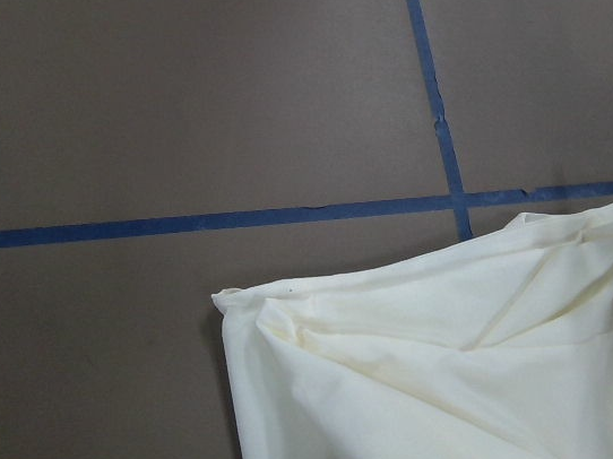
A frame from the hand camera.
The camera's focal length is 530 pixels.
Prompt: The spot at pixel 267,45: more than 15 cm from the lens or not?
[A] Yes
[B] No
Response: A

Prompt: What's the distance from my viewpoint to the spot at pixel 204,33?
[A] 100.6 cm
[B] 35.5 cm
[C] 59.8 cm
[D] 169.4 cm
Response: B

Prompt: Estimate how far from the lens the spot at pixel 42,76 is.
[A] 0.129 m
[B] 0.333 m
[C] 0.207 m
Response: B

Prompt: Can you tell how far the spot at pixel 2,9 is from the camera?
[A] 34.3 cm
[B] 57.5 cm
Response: A

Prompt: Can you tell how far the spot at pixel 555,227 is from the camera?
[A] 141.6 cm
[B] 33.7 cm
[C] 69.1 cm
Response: B

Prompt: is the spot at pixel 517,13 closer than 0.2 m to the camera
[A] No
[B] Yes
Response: A

